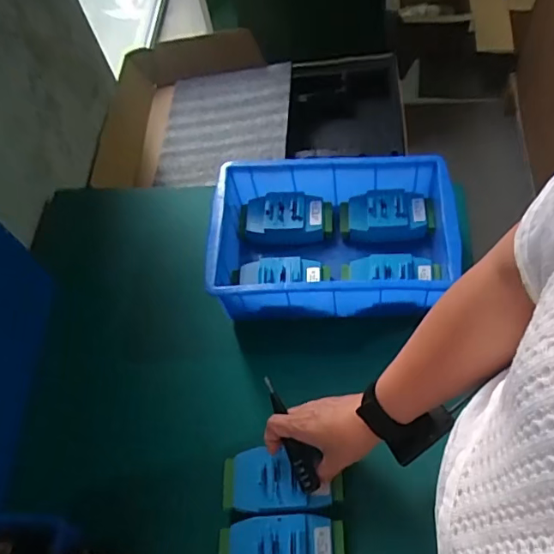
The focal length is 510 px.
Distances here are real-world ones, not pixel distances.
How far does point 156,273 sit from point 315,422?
1.124 feet

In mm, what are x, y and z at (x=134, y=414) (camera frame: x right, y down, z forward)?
(-168, 169, 628)

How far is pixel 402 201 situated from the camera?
679mm

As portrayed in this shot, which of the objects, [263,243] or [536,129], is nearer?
[263,243]

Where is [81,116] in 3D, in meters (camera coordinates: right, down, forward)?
(-0.342, -0.278, 1.032)

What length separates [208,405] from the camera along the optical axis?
631 mm

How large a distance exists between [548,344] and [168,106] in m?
1.090

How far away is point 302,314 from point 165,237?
0.773 feet

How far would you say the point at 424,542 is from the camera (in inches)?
20.82

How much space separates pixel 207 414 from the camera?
2.054 ft

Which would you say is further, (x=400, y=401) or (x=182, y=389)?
(x=182, y=389)

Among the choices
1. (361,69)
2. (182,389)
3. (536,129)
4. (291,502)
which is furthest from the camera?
(536,129)

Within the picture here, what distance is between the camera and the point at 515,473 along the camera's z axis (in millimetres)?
238

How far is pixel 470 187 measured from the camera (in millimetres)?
1849

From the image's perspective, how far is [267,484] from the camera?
0.503 metres

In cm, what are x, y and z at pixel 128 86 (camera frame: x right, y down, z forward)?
(-31.3, -40.4, 124.9)

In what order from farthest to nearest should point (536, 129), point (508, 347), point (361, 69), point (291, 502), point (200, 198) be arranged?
1. point (536, 129)
2. point (361, 69)
3. point (200, 198)
4. point (291, 502)
5. point (508, 347)

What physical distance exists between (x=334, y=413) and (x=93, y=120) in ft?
2.709

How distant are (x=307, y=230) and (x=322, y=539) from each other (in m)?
0.387

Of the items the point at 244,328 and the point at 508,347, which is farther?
the point at 244,328

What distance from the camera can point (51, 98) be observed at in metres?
0.961

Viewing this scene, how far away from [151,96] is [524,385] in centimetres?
121.6

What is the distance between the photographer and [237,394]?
0.632 meters
